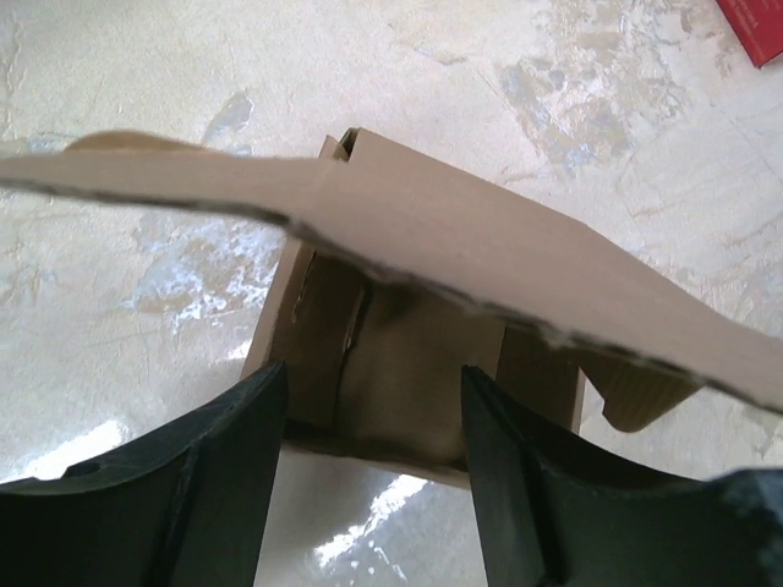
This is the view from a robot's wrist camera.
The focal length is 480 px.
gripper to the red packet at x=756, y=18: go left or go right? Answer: Right.
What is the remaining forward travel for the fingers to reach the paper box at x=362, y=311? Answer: 0.059 m.
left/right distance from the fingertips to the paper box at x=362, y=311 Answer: Left by 0.008 m.
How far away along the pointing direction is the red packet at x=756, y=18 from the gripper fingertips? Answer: 0.305 m.
